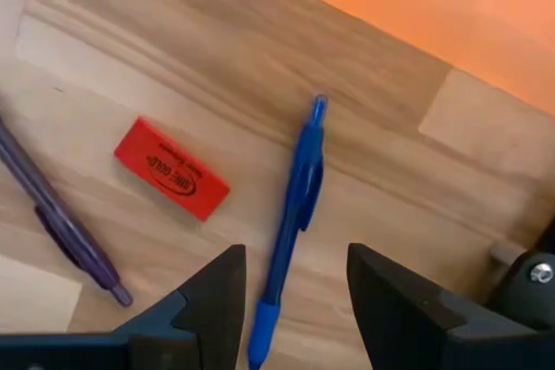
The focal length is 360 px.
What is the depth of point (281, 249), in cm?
17.0
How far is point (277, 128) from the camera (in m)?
0.159
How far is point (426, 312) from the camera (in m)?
0.065
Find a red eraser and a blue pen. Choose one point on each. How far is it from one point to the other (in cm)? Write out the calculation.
Red eraser: at (147, 152), depth ≈ 15.2 cm
Blue pen: at (308, 163), depth ≈ 15.7 cm
Difference across the image ≈ 6.9 cm
Depth difference = 15.7 − 15.2 = 0.5 cm
Total distance = √(difference across the image² + depth difference²) = √(6.9² + 0.5²) = 6.9 cm
